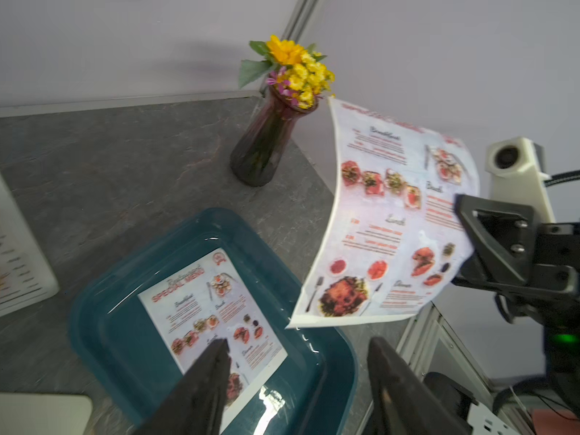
Comparing how far the spot at [86, 29] and the spot at [403, 31] are from the camera, the farther is the spot at [403, 31].
The estimated distance from the spot at [86, 29] to the spot at [463, 156] is 0.553m.
Measured from the camera, the spot at [306, 103] is 0.415m away.
From the lens, the spot at [393, 190] is about 0.172m away.
The range from the camera to the spot at [463, 156] is 0.209m.
Between the spot at [139, 130] and the spot at [234, 42], the object deeper in the scene is the spot at [234, 42].
